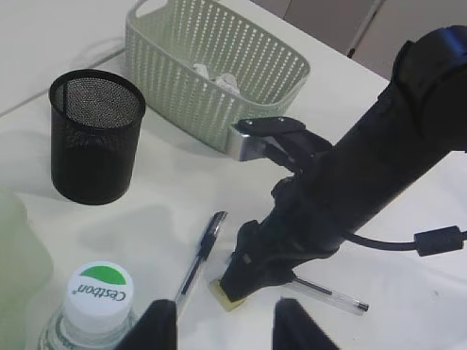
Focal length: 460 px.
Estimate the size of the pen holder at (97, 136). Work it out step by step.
Actual span ≈ 13.0 cm
Edge pixels: (97, 70), (97, 205)
Span in pixels = 205 - 70 = 135 px
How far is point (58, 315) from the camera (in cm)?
24.5
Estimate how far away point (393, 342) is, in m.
0.471
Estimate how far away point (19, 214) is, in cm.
38.3
